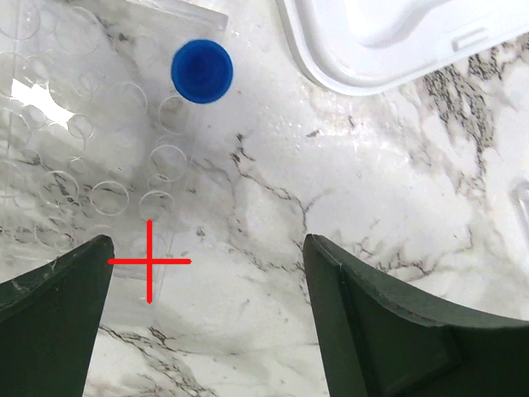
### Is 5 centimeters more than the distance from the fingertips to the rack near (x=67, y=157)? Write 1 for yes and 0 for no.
0

